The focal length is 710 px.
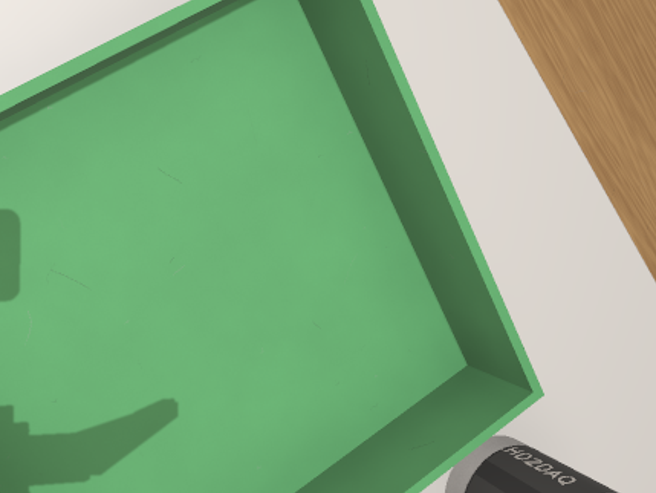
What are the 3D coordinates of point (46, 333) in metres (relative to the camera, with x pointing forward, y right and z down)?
(0.288, -0.118, 0.036)

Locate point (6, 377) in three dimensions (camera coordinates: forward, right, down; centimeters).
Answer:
(28.3, -13.3, 5.4)

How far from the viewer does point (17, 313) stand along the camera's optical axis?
282 millimetres

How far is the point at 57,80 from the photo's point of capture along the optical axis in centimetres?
23.4

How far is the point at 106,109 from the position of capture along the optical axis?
0.948ft

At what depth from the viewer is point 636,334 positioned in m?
0.437

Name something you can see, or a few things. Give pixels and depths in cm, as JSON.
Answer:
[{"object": "bin", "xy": [172, 308], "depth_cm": 31.0}]

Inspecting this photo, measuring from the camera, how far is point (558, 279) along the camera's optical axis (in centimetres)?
40.8

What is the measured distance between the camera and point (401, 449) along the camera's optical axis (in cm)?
34.2

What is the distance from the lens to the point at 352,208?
344mm

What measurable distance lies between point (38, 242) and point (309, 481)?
0.173m

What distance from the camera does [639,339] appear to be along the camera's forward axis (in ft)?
1.440
